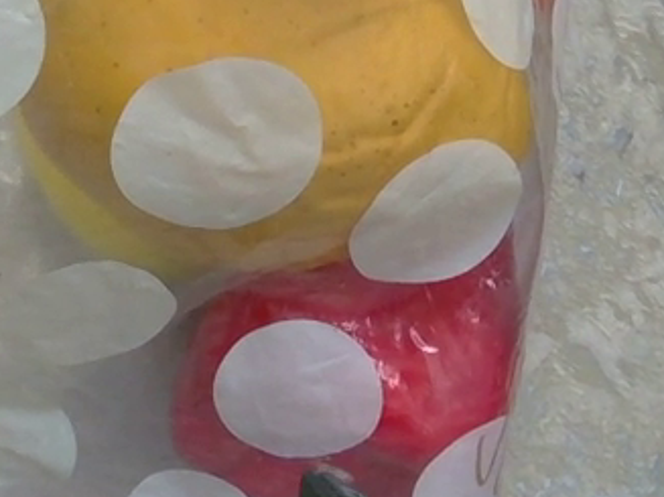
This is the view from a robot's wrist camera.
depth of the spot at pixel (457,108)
13.8 cm.

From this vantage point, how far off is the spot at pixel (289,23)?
12.0 cm.

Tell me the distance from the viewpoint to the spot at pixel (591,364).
26.5 cm.

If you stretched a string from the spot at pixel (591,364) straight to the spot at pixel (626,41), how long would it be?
9.5 cm.

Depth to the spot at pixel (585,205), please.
27.1 cm.

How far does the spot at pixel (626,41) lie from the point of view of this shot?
28.2 cm.

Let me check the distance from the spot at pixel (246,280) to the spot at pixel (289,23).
4.7 cm.

